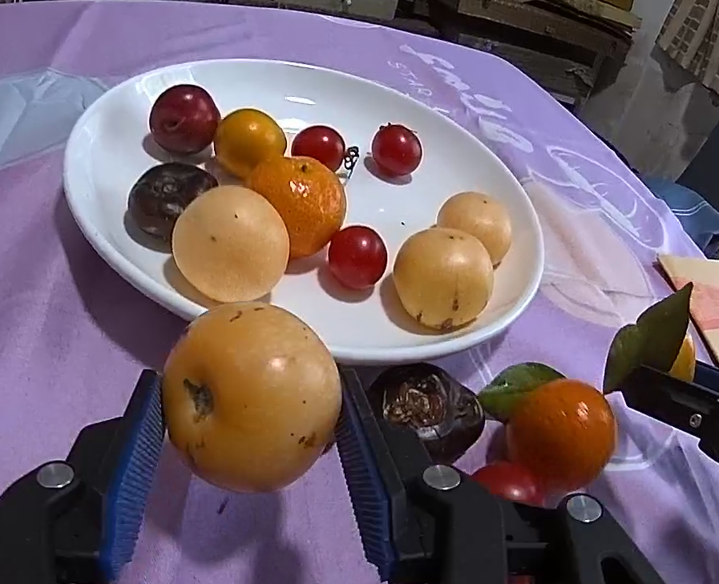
I need to know if the surface at (101, 58) is closer than 20 cm to the camera. Write 1 for yes and 0 for no. 0
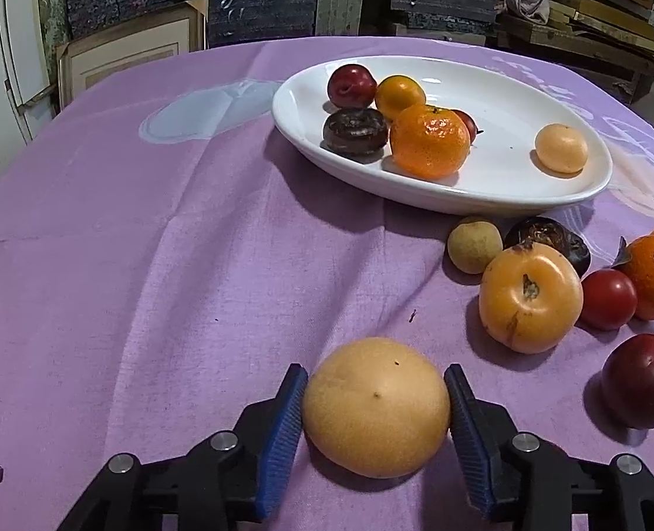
I need to know if the surface at (511, 422) is closer than 5 cm to the camera. Write 1 for yes and 0 for no. 0
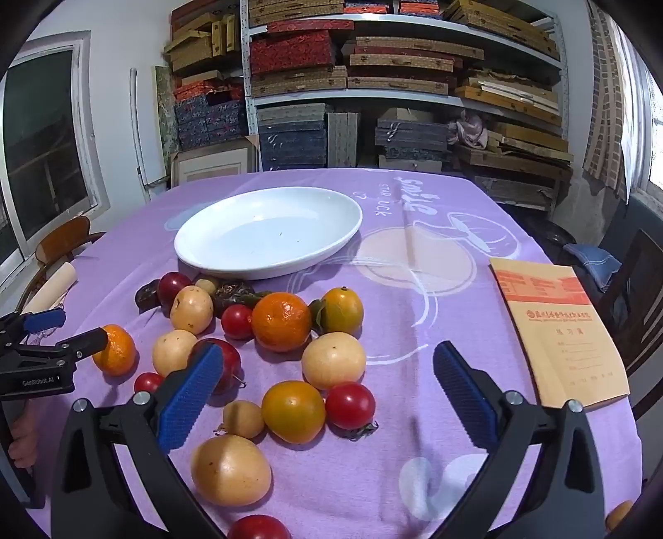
I need to know if the surface at (299, 174) is closer than 100 cm to the camera. Write 1 for yes and 0 for no. 1
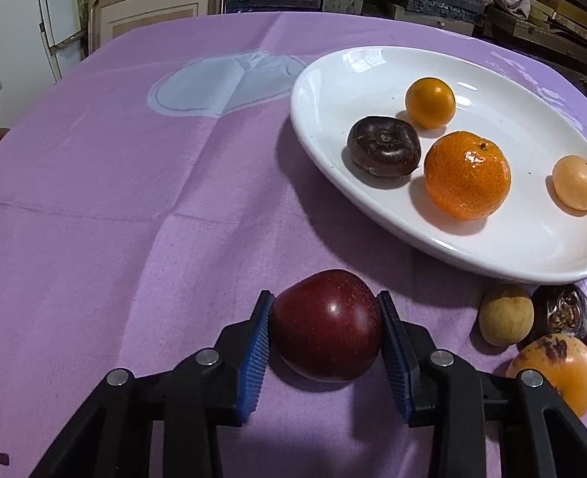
I need to know if the surface at (493, 152) is closer than 5.9 cm to the camera. Write 1 for yes and 0 for no. 0
